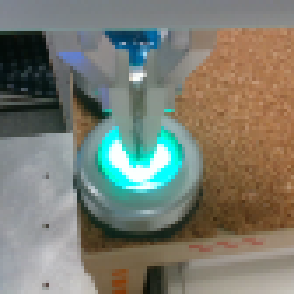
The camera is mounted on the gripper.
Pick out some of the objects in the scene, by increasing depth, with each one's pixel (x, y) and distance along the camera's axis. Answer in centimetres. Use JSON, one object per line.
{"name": "silver round push light", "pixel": [155, 194], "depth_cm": 17.7}
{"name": "black keyboard", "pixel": [26, 75], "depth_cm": 156.1}

